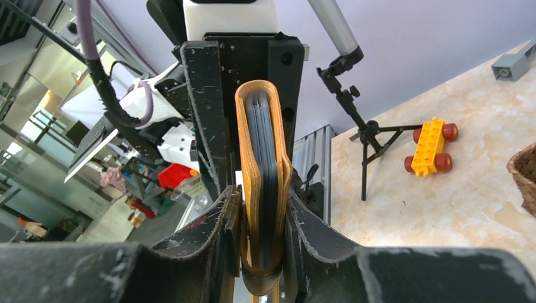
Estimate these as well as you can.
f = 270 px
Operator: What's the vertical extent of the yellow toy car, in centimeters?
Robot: Roughly 3.1 cm
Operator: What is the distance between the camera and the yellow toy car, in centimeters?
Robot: Roughly 41.1 cm
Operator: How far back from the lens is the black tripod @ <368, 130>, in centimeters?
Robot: Roughly 49.0 cm
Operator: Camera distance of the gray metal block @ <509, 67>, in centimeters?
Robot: Roughly 42.3 cm
